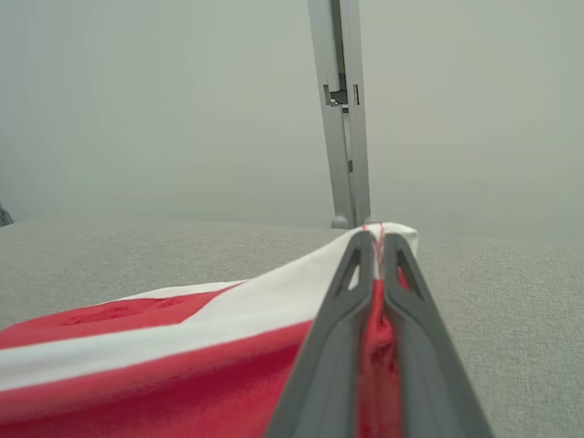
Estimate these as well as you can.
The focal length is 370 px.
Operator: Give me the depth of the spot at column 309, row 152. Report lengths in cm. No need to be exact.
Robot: around 73 cm
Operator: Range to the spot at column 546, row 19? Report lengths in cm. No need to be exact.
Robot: around 48 cm
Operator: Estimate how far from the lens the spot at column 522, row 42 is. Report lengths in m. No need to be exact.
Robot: around 0.50 m
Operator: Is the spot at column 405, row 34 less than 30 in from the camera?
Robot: yes
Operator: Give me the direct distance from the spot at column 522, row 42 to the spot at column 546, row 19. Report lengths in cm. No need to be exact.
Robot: around 4 cm
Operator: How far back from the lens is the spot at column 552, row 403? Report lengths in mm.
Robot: around 202 mm
